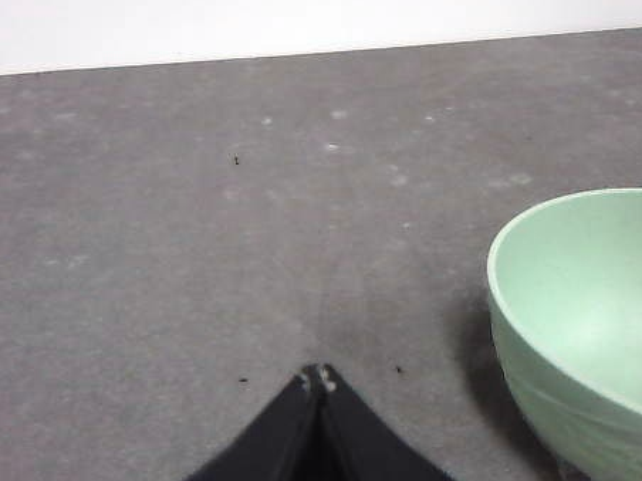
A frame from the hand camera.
Check if pixel (456, 80) is closer to camera than the green bowl at (631, 339). Return a boolean.
=> false
Check if pixel (70, 295) is closer to camera than pixel (436, 396). Return a boolean.
=> false
Check if pixel (404, 216) is closer to camera than pixel (63, 37). Return a boolean.
=> true
Check if pixel (468, 454) is closer to camera than pixel (87, 285). Return a boolean.
=> true
dist pixel (63, 37) to the green bowl at (631, 339)?
=> 68.7 centimetres
Roughly how far is pixel (87, 285) from pixel (436, 396) in the actual scene?
=> 21.5 centimetres
